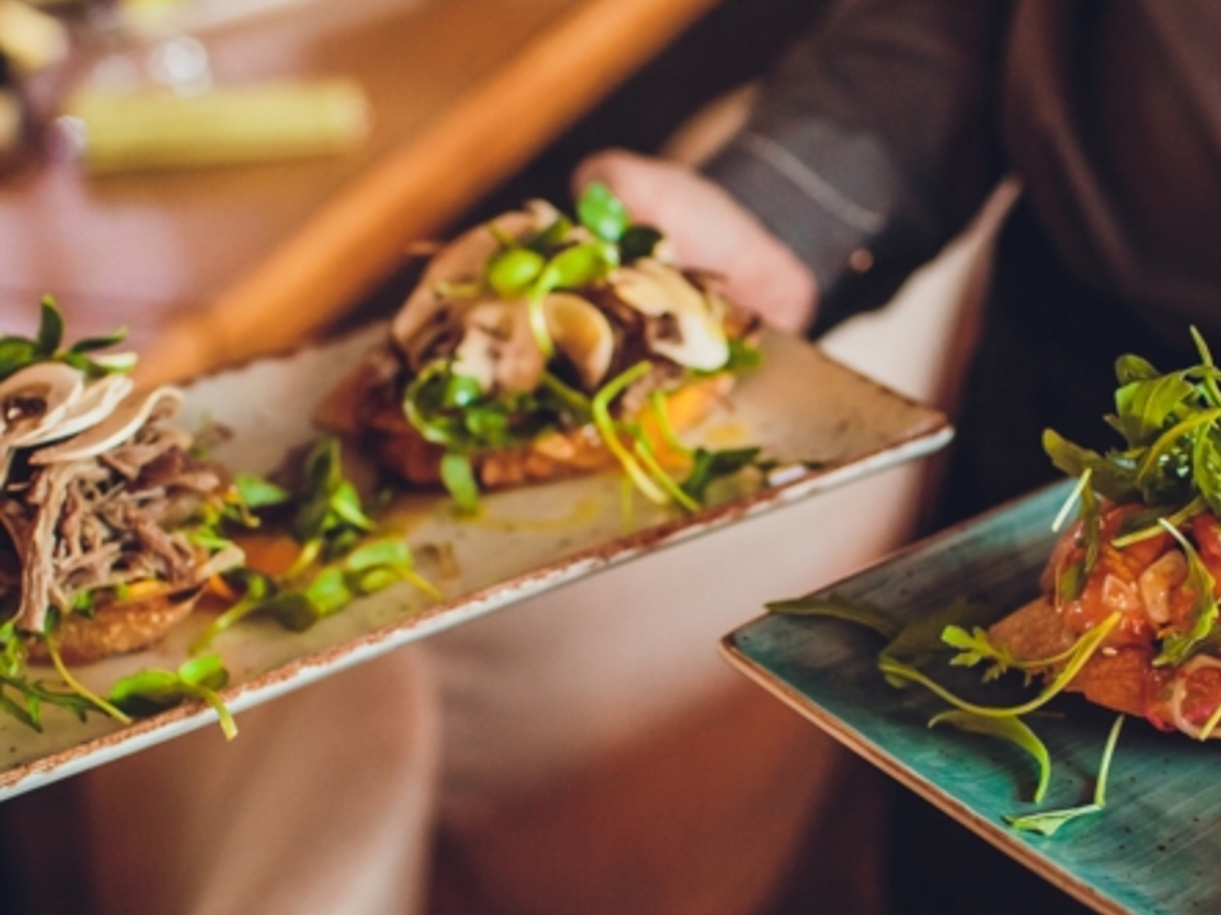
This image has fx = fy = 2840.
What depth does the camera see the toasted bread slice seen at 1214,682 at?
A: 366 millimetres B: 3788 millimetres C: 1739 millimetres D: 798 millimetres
D
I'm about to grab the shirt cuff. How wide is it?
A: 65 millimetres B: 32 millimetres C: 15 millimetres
A
